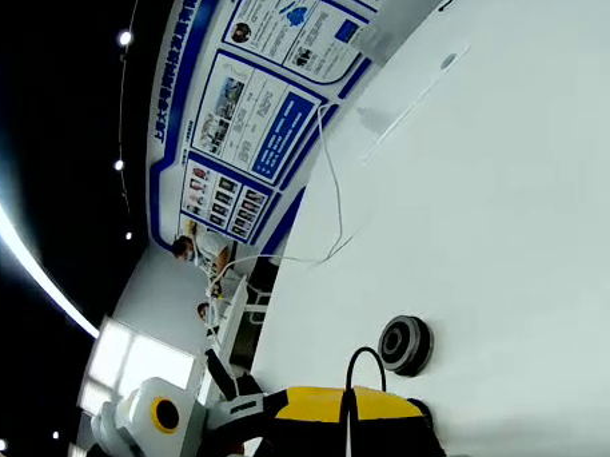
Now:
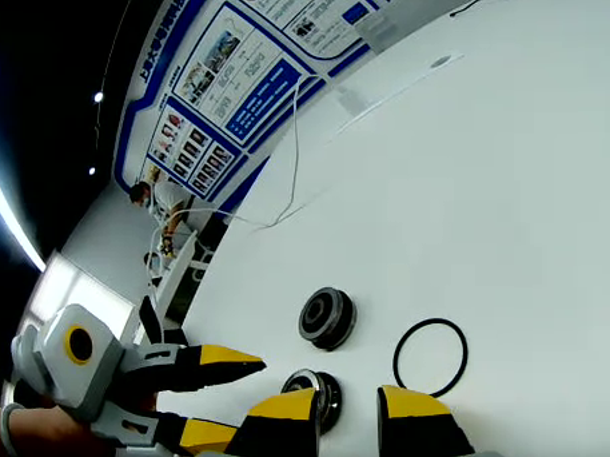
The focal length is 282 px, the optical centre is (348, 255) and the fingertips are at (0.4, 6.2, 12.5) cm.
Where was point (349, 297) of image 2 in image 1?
[423, 321]
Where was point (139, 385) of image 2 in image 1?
[227, 442]
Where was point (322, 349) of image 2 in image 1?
[405, 376]
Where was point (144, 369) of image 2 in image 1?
[232, 423]
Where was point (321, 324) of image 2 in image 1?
[401, 353]
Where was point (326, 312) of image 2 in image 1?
[404, 340]
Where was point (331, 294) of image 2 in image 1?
[406, 322]
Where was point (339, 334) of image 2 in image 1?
[420, 359]
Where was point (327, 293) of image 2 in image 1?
[401, 321]
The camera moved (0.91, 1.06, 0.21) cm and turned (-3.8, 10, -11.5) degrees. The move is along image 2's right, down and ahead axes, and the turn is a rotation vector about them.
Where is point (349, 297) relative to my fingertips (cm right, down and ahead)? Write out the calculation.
In image 1: (423, 321)
Lens distortion: too large to triangulate
Depth by eye: about 21.2 cm
Right of the camera = (x - centre x) * depth / focal length = (349 - 348) * 21.2 / 282 = 0.1 cm
Down from the camera = (y - centre y) * depth / focal length = (297 - 255) * 21.2 / 282 = 3.2 cm
Offset = (right, down, depth) - fingertips = (0.1, 3.2, 21.2) - (0.4, 6.2, 12.5) = (-0.3, -3.0, 8.7) cm
Between the fingers? no
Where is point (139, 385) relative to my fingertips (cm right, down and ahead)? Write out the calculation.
In image 1: (227, 442)
Lens distortion: too large to triangulate
Depth by eye: about 15.5 cm
Right of the camera: about -16.0 cm
Down from the camera: about 9.9 cm
Offset = (right, down, depth) - fingertips = (-16.0, 9.9, 15.5) - (0.4, 6.2, 12.5) = (-16.4, 3.7, 3.0) cm
Between the fingers? no
